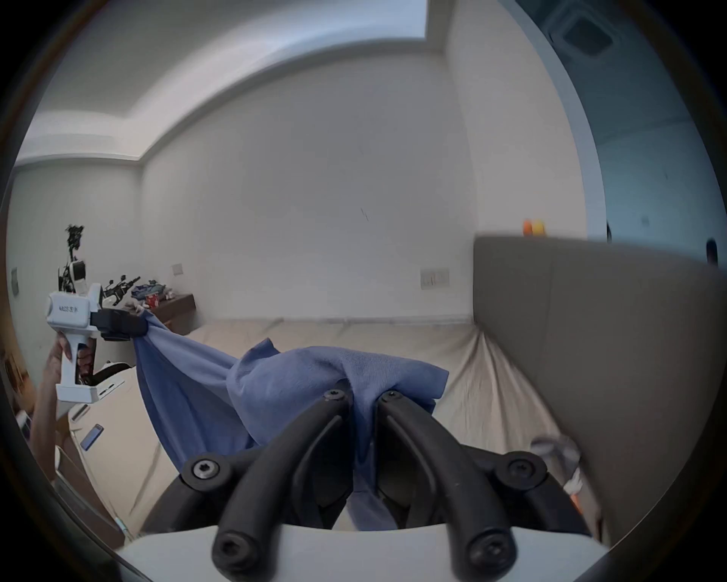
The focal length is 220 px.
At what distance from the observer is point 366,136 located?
1086mm

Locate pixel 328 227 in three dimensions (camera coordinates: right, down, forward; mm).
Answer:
(-212, -391, 1261)

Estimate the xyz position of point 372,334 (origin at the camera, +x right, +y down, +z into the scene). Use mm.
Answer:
(48, 236, 1159)

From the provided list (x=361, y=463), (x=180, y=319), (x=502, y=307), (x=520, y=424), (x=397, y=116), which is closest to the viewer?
(x=361, y=463)

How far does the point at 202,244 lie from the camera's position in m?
1.419

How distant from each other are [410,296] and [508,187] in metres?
0.820

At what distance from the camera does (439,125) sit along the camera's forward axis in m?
1.002

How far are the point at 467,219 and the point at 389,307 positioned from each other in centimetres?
72.4

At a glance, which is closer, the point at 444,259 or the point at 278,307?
the point at 444,259

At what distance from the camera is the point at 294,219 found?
1.277 metres

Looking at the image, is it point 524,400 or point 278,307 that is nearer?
point 524,400

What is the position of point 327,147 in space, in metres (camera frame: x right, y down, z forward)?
(-0.226, -0.895, 1.131)

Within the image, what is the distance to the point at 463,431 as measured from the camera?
0.471 m

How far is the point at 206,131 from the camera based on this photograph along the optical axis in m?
1.159

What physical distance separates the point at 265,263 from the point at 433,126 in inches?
55.87

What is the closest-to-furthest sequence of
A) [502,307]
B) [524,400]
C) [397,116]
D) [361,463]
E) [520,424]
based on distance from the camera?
[361,463] < [520,424] < [524,400] < [502,307] < [397,116]

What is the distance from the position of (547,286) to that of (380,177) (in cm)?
103.0

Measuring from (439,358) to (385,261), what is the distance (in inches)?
25.56

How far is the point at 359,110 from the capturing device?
40.87 inches

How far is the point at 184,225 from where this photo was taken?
1401mm

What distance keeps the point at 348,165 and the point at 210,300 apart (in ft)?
5.018

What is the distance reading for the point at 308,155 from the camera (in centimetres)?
115.8

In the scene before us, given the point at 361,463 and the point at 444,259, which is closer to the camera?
the point at 361,463
